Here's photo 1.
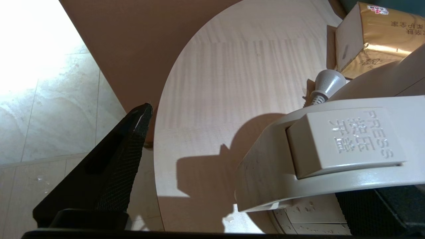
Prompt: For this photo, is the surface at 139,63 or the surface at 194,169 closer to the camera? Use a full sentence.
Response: From the camera's viewpoint, the closer of the surface at 139,63 and the surface at 194,169 is the surface at 194,169.

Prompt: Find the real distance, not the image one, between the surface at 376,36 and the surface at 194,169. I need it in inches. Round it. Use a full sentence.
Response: The 3D distance between the surface at 376,36 and the surface at 194,169 comes to 11 inches.

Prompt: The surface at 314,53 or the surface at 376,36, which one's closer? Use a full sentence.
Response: The nearer to the camera, of the surface at 376,36 and the surface at 314,53, is the surface at 376,36.

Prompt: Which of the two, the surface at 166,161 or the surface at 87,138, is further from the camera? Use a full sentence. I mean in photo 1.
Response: Comparing how far the surface at 166,161 and the surface at 87,138 are from the camera, the farther is the surface at 87,138.

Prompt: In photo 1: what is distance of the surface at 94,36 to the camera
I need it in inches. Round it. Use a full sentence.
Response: Relative to the camera, the surface at 94,36 sits at a depth of 17 inches.

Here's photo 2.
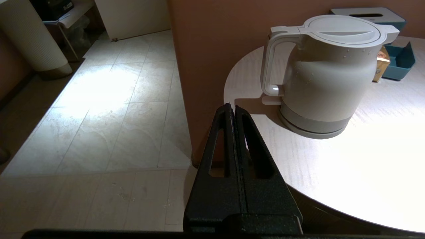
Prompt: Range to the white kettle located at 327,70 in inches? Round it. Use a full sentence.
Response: The depth at the white kettle located at 327,70 is 13 inches.

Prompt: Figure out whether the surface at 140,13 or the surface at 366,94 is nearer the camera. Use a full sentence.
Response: From the camera's viewpoint, the closer of the surface at 366,94 and the surface at 140,13 is the surface at 366,94.

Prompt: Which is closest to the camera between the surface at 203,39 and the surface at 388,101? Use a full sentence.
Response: Measured from the camera, the closer of the surface at 203,39 and the surface at 388,101 is the surface at 388,101.

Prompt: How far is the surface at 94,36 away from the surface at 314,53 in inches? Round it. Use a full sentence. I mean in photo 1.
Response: In the real scene, the surface at 94,36 and the surface at 314,53 are separated by 16 inches, point to point.

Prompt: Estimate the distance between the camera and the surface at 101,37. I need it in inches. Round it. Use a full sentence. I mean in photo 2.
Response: The surface at 101,37 sits 88 inches from the camera.

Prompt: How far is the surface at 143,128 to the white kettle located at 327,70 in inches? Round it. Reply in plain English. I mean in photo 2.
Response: Straight-line distance, the surface at 143,128 to the white kettle located at 327,70: 48 inches.

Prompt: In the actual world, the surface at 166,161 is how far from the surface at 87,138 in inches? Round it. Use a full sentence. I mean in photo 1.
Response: The surface at 166,161 and the surface at 87,138 are 44 inches apart.

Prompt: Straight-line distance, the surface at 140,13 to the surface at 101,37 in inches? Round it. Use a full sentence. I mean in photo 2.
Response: In the real scene, the surface at 140,13 and the surface at 101,37 are separated by 19 inches, point to point.

